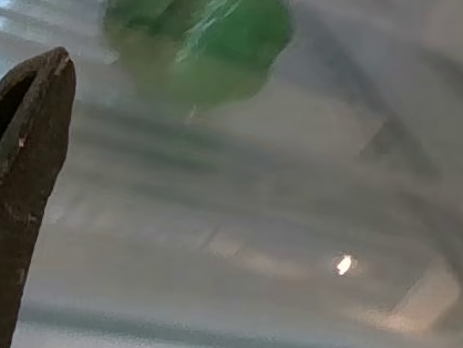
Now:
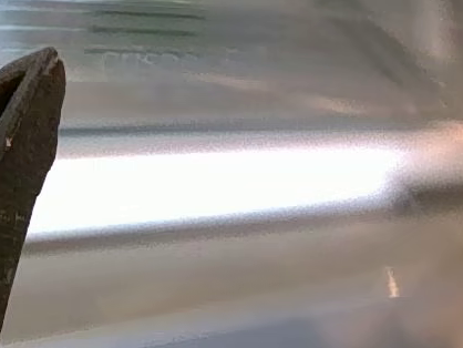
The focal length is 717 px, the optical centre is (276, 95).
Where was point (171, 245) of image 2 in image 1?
out of view
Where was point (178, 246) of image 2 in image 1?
out of view
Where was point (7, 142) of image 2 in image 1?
on the gripper
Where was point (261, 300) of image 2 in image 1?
out of view
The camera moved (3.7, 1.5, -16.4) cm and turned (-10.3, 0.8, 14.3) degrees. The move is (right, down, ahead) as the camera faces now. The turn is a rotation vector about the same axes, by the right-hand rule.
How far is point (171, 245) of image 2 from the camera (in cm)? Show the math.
In image 1: out of view, so can't triangulate
Estimated depth ≈ 39.5 cm
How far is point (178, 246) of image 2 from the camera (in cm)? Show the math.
In image 1: out of view, so can't triangulate
Estimated depth ≈ 39.5 cm
